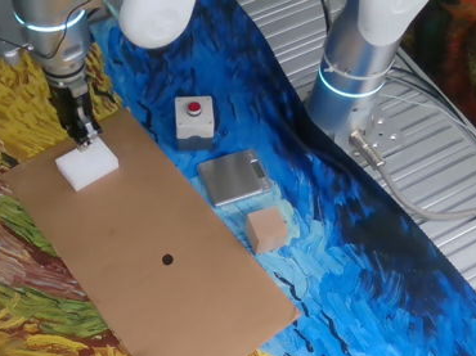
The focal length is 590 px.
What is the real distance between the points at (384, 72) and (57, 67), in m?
0.564
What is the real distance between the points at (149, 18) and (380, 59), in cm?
45.3
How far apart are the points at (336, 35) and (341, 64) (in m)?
0.052
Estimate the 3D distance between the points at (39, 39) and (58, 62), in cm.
4.5
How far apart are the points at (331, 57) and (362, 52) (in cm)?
6.9
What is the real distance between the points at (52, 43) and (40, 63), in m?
0.052
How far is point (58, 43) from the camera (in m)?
0.851
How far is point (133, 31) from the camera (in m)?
0.759
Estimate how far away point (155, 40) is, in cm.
78.0
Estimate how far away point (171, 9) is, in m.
0.751
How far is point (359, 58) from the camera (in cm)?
100.5
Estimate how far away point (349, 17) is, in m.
0.962
